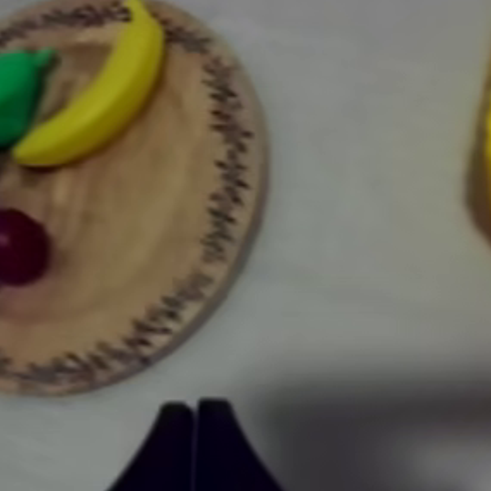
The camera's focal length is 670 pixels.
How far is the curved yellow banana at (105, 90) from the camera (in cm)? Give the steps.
Actual span ≈ 12.6 cm
Edge pixels: (49, 166), (156, 23)
Apparent span = √((156 − 49)² + (166 − 23)²) = 179 px
Distance = focal length × actual span / apparent span = 670 × 12.6 / 179 = 47.2 cm
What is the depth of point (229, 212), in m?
0.424
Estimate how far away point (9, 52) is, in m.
0.503
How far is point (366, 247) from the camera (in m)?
0.416
